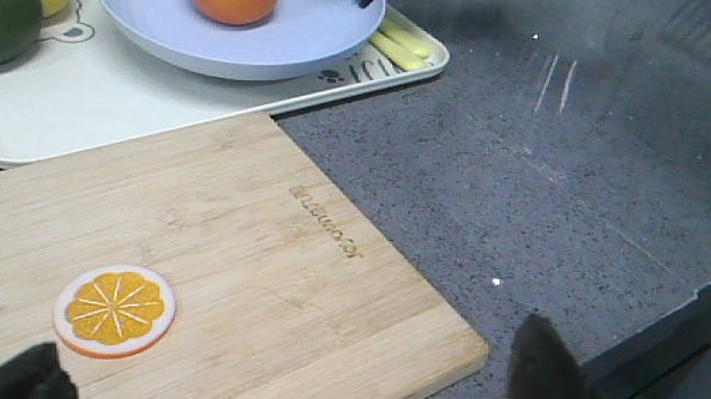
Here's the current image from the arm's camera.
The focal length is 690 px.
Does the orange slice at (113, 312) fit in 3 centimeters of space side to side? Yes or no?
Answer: no
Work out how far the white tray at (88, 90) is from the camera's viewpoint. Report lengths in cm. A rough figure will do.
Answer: 50 centimeters
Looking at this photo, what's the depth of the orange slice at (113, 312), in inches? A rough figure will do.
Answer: 13 inches
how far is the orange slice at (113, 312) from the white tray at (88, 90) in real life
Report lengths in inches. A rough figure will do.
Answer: 9 inches
